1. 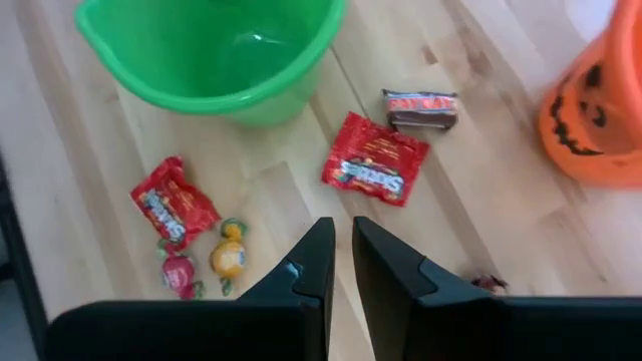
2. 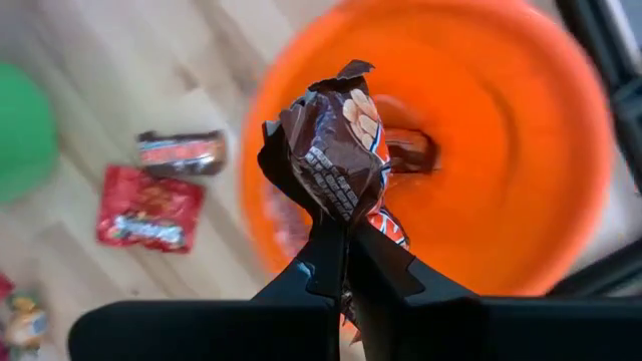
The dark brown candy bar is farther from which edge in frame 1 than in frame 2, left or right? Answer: left
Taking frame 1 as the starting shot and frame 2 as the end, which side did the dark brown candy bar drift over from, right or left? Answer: right
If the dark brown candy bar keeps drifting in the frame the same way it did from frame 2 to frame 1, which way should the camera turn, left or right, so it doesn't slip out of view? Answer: right
